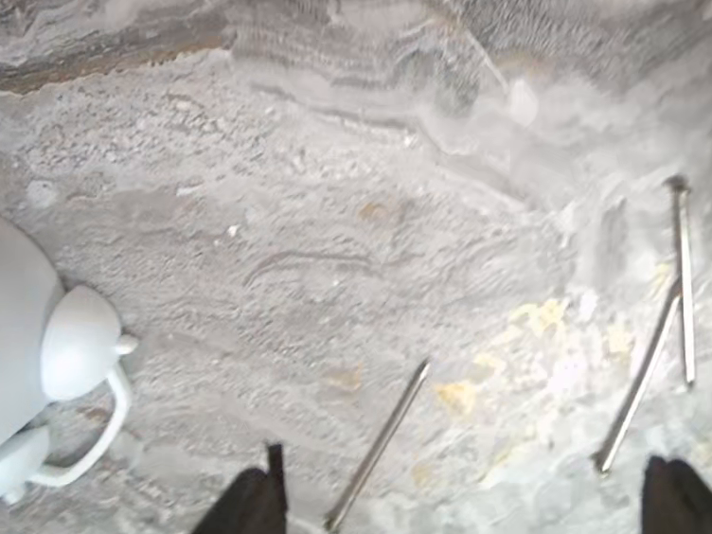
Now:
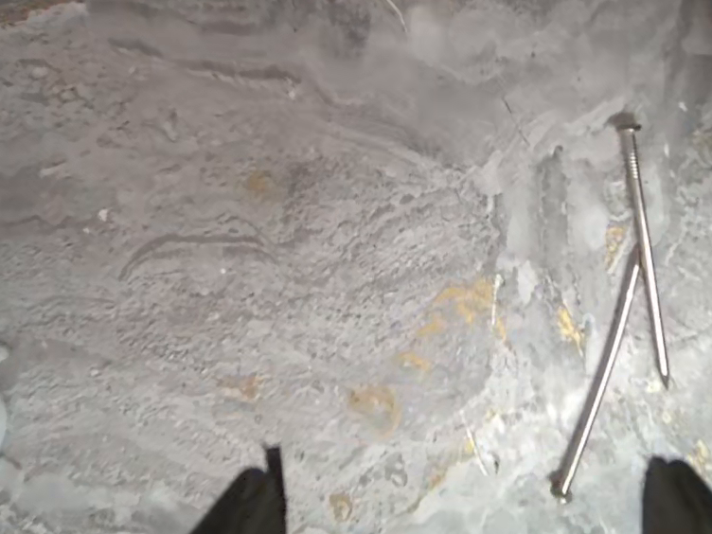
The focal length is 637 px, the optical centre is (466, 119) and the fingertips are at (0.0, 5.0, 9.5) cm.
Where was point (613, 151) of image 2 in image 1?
[666, 206]
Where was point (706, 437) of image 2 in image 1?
out of view
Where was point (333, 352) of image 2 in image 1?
[425, 353]
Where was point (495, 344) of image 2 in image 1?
[559, 352]
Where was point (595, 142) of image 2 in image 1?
[652, 197]
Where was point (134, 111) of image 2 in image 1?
[268, 145]
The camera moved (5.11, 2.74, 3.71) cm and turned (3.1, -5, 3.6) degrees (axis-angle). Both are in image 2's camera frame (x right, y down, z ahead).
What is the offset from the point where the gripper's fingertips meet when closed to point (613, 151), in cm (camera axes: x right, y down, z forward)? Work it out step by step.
Same point in image 1: (666, 206)
Lens distortion: small
With the camera's turn undone = (666, 206) rotated by (-3.1, 5, -3.6) degrees = (737, 230)
Parallax in x = 737 - 613 = 124 px
Pixels from centre = 737 - 466 = 271 px
Depth = (focal length × move right - pixels from centre × move ahead) / parallax = (637 × 5.11 - 271 × 3.71) / 124 = (3255.07 - 1005.41) / 124 = 2249.66 / 124 = 18.1 cm
Right of the camera = (x - centre x) × depth / focal length = (613 - 466) × 18.1 / 637 = 4.2 cm
Down from the camera = (y - centre y) × depth / focal length = (151 - 119) × 18.1 / 637 = 0.9 cm
Offset = (right, down, depth) - fingertips = (4.2, 0.9, 18.1) - (0.0, 5.0, 9.5) = (4.2, -4.1, 8.6) cm
Would the fingertips close on that exact spot? no
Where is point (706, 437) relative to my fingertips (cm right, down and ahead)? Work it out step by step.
Same point in image 1: out of view, so can't triangulate
Depth ≈ 18.8 cm
Right of the camera ≈ 7.1 cm
Down from the camera ≈ 8.8 cm
Offset = (right, down, depth) - fingertips = (7.1, 8.8, 18.8) - (0.0, 5.0, 9.5) = (7.1, 3.8, 9.3) cm
Would the fingertips close on that exact spot? no
